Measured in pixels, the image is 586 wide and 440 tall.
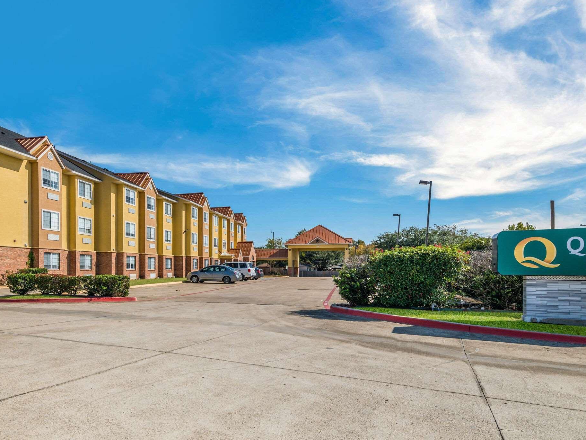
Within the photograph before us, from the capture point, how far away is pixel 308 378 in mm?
6151

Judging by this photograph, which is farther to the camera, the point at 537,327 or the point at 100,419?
the point at 537,327

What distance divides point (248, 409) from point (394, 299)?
11.5 metres

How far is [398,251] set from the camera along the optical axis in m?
15.6

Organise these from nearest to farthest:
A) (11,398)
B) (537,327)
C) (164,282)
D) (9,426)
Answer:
(9,426)
(11,398)
(537,327)
(164,282)

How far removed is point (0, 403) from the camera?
4481 mm

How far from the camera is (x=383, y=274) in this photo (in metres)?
15.6

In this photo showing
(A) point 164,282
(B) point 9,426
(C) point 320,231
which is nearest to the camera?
(B) point 9,426

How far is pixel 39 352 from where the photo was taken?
7.07m

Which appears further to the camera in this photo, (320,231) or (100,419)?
(320,231)

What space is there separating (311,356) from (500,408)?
3.25 metres

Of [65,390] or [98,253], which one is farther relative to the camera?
[98,253]

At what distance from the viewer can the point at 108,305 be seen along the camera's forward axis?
16242 mm

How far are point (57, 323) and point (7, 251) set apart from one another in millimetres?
18945

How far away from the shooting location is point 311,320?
12.7m

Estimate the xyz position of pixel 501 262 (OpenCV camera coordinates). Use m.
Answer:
(5.98, 1.30, 13.18)

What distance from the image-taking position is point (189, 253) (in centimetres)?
4928

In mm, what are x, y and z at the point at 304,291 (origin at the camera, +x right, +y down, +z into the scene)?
(578, 4520, 26698)

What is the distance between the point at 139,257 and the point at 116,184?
24.4 feet

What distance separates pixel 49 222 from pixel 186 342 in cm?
2593

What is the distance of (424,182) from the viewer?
28.1m

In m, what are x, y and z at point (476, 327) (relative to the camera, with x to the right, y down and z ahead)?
(4.50, 2.71, 11.08)

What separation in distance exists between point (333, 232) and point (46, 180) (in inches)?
1300
